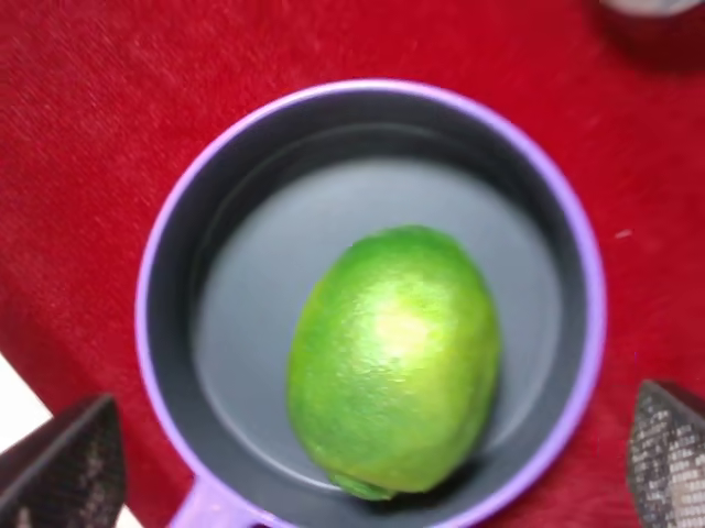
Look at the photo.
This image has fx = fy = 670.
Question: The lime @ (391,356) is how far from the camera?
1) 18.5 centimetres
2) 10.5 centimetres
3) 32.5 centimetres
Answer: 1)

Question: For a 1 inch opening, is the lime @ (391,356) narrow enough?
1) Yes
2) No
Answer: 2)

